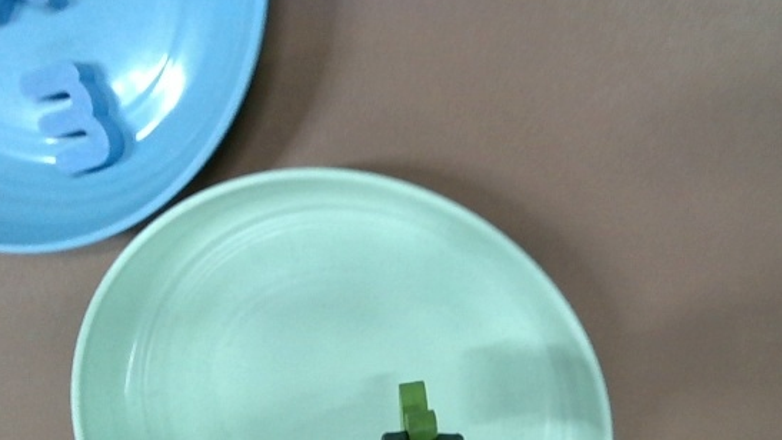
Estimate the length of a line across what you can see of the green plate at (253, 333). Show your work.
Real size ≈ 18.3 cm
Opposite edges: (74, 379), (582, 330)
Size in pixels = √((582 - 74)² + (379 - 330)²) = 510 px
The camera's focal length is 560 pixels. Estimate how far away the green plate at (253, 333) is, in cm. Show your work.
Distance = focal length × real size / size in pixels = 560 × 18.3 / 510 = 20.1 cm
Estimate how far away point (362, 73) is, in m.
0.196
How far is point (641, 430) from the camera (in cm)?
21.5
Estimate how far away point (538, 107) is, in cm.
19.3
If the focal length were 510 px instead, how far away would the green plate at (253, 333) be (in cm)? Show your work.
Distance = focal length × real size / size in pixels = 510 × 18.3 / 510 = 18.3 cm
